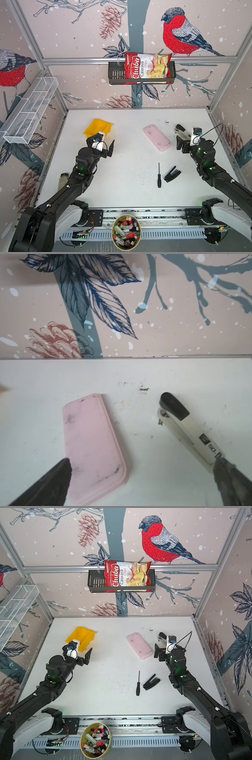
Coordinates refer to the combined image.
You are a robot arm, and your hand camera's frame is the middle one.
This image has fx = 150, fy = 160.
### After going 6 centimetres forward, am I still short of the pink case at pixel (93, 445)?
yes

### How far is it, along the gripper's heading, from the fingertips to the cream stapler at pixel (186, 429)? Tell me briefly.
13.4 centimetres.

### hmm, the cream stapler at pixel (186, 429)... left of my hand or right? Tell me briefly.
For the cream stapler at pixel (186, 429), it's right.

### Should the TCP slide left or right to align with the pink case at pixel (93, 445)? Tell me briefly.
It's left for the pink case at pixel (93, 445).

